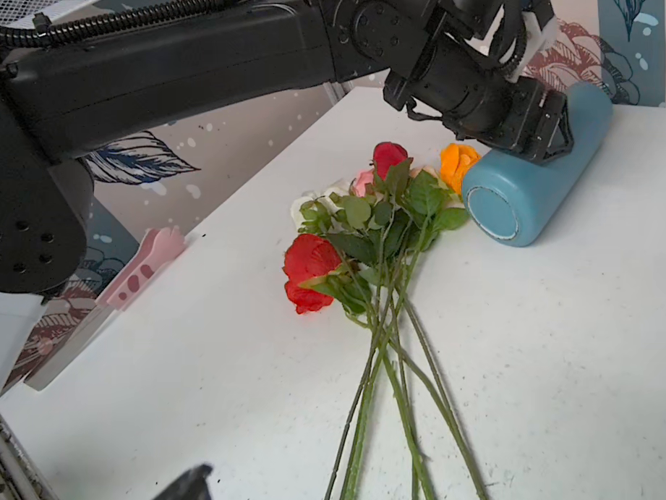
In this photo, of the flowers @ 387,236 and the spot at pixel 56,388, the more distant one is the spot at pixel 56,388.
